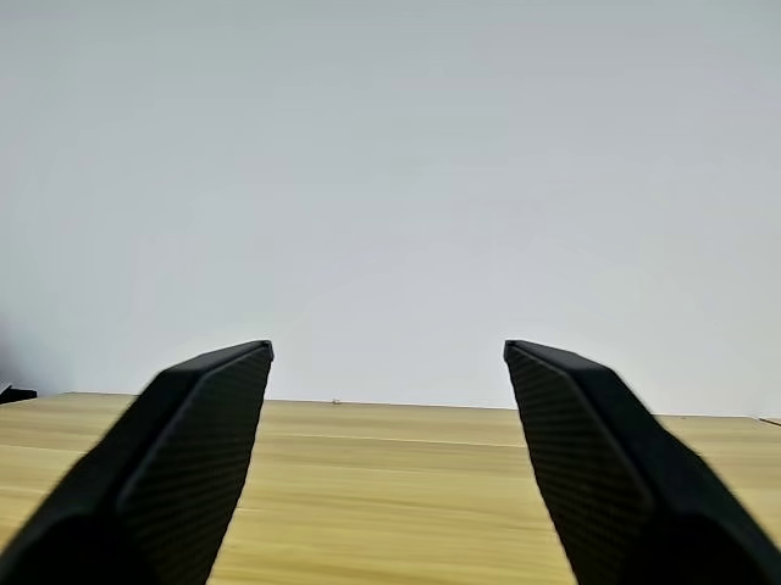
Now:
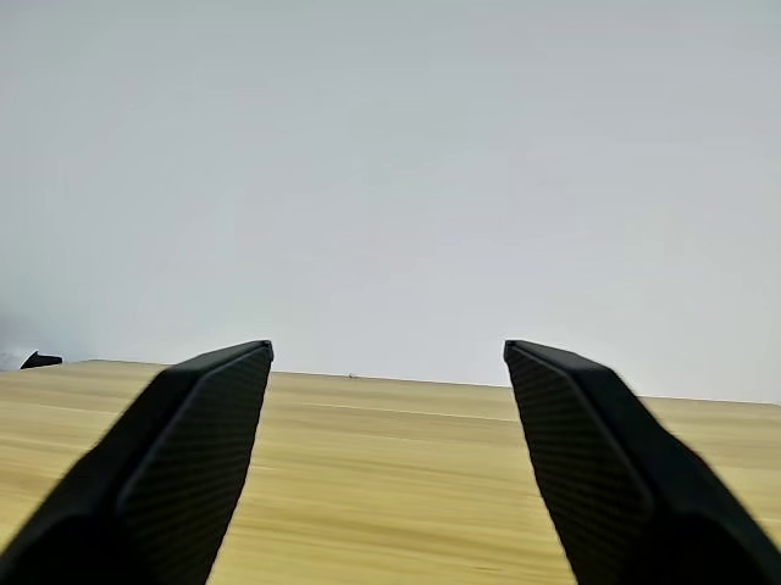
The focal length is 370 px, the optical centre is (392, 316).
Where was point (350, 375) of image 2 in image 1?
[335, 401]
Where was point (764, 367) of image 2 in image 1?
[741, 381]
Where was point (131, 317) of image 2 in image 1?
[109, 348]
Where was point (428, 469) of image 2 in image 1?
[411, 503]
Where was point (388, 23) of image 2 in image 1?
[363, 57]
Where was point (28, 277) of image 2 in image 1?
[4, 309]
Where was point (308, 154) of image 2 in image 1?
[287, 182]
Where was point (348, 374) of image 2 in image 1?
[332, 400]
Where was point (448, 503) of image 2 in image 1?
[429, 541]
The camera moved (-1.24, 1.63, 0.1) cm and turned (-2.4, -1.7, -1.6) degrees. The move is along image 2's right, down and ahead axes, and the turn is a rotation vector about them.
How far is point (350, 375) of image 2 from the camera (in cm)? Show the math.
Same point in image 1: (335, 401)
Lens distortion: small
With the camera's turn undone = (335, 401) rotated by (2.4, 1.7, 1.6) degrees = (345, 383)
Parallax in y = 383 - 375 = 8 px, too small to triangulate
Estimated depth ≈ 74.7 cm
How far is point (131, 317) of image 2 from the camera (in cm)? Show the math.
Same point in image 1: (109, 348)
Lens distortion: small
With the camera's turn undone = (109, 348) rotated by (2.4, 1.7, 1.6) degrees = (126, 324)
Parallax in y = 324 - 317 = 7 px, too small to triangulate
Estimated depth ≈ 79.4 cm
